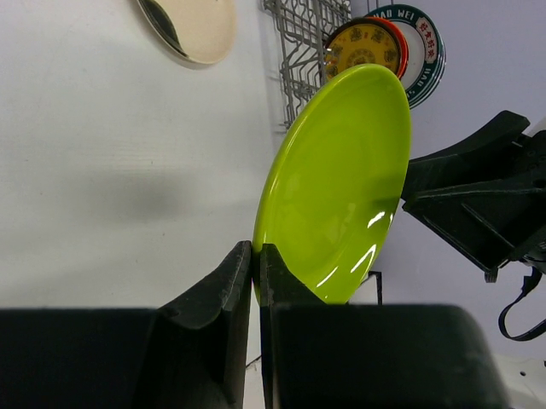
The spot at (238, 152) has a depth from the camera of 17.4 in.
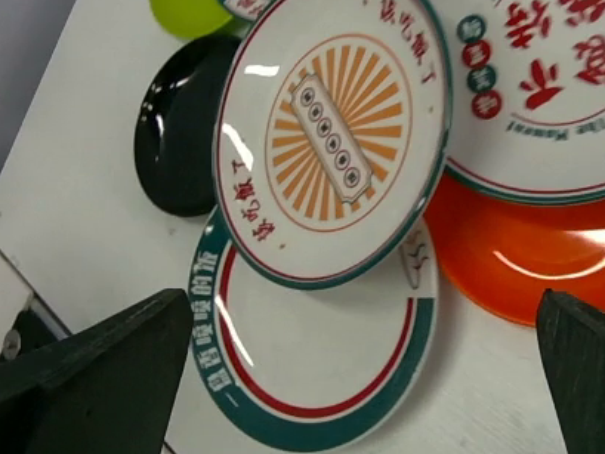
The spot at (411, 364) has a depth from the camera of 13.0 in.
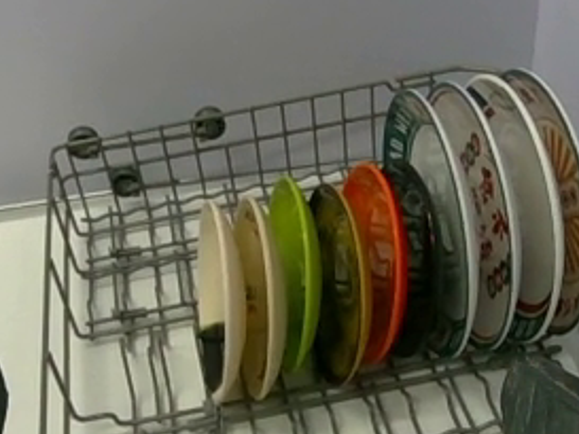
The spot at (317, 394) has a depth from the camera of 24.8 in.
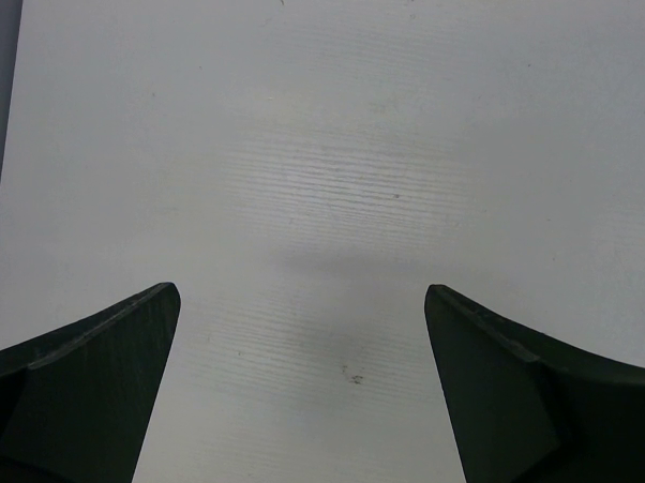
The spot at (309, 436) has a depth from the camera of 11.6 in.
